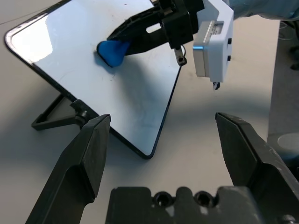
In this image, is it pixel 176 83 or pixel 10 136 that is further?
pixel 176 83

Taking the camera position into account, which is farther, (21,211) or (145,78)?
(145,78)

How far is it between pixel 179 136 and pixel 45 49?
11.1 cm

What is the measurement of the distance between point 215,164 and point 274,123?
94.8cm

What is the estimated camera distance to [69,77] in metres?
0.10

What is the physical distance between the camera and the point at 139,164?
0.441 feet

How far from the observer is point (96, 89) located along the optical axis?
0.379 ft

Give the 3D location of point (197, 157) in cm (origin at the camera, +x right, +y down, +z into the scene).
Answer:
(3.7, 3.4, 14.2)

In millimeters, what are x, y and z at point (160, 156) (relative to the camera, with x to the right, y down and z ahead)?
(8, 33, 140)

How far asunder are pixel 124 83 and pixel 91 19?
1.94 inches

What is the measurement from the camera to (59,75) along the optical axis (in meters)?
0.10

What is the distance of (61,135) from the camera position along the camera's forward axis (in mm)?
143

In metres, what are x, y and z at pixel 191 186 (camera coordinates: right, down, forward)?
(0.029, 0.051, 0.128)

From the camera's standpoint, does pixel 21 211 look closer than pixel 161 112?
Yes

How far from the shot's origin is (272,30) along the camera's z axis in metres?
0.30

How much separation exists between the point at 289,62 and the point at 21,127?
5.141ft

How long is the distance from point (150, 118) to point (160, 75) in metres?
0.05

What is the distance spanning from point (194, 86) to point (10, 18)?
29.2 centimetres

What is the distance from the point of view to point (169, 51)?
19.7 centimetres

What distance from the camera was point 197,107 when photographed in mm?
174

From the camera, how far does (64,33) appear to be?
0.11 meters
